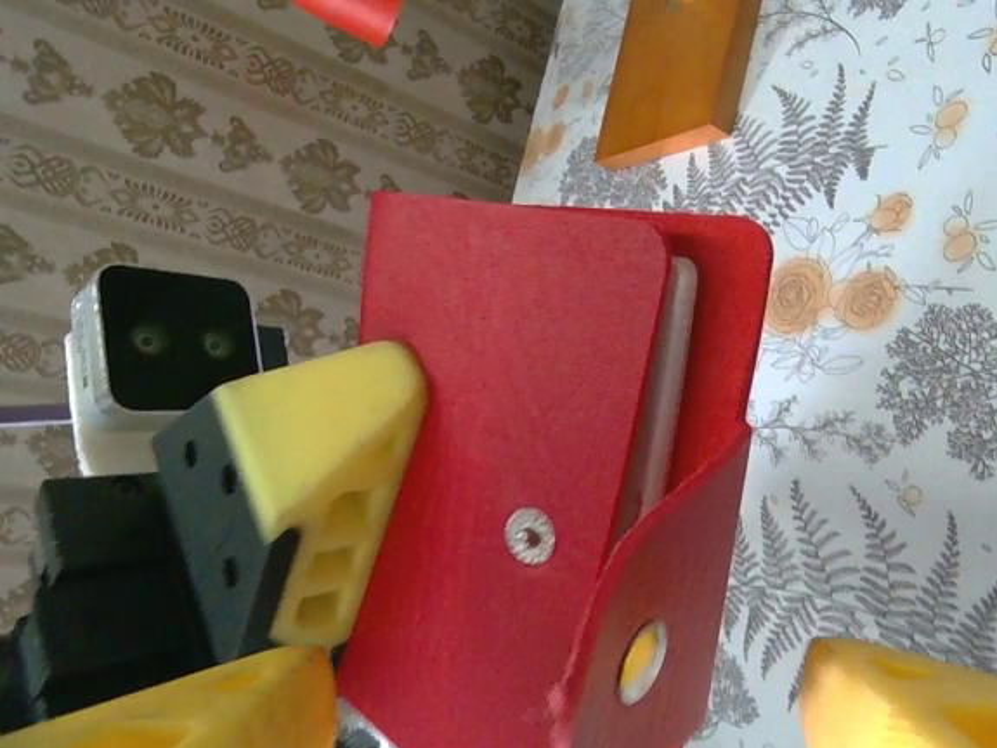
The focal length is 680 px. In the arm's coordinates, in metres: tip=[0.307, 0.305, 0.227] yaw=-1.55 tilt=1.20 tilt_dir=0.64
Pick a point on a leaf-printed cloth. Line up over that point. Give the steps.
Leaf-printed cloth: pixel (911, 143)
Spot straight below the gripper: (653, 676)
Gap right in the image ≈ -0.014 m (measured in the arm's xy plane; from this camera angle, the point appears right of the landing spot)
Gap up in the image ≈ 0.225 m
Image right, in the arm's axes = (cos(yaw), sin(yaw)) = (cos(-1.55), sin(-1.55)) = (0.021, -1.000)
Image up, in the arm's axes = (-sin(yaw), cos(yaw)) = (1.000, 0.021)
Move = gap right * image right + gap up * image up = -0.014 * (0.021, -1.000) + 0.225 * (1.000, 0.021) = (0.225, 0.019) m
New position = tip + move = (0.307, 0.305) + (0.225, 0.019) = (0.532, 0.324) m
Length of the move = sqrt(0.225^2 + 0.019^2) = 0.226 m
Lined up before moving (within 0.02 m)? 0.226 >= 0.02, so no
